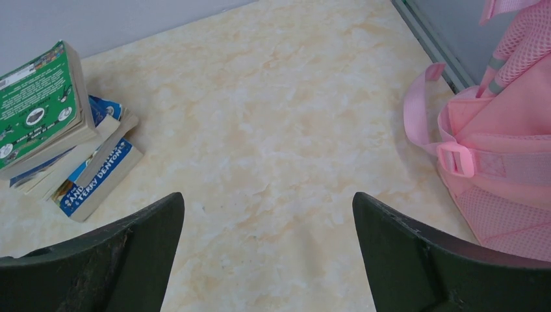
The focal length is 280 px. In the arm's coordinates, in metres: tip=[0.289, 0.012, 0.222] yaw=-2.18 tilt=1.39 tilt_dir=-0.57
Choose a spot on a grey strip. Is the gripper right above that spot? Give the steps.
Grey strip: at (496, 63)
Going straight down, the gripper lands at: (307, 262)
Offset right in the image ≈ 0.184 m
Offset up in the image ≈ 0.131 m
Image right, in the arm's axes = (cos(yaw), sin(yaw)) = (cos(-2.18), sin(-2.18)) = (-0.572, -0.820)
Image up, in the arm's axes = (-sin(yaw), cos(yaw)) = (0.820, -0.572)
Move = offset right × image right + offset up × image up = 0.184 × (-0.572, -0.820) + 0.131 × (0.820, -0.572) = (0.002, -0.226) m
Target = tip + move = (0.289, 0.012) + (0.002, -0.226) = (0.291, -0.214) m
Length of the move = √(0.002² + (-0.226)²) = 0.226 m
Lined up (within 0.02 m)? 0.226 ≥ 0.02, so no
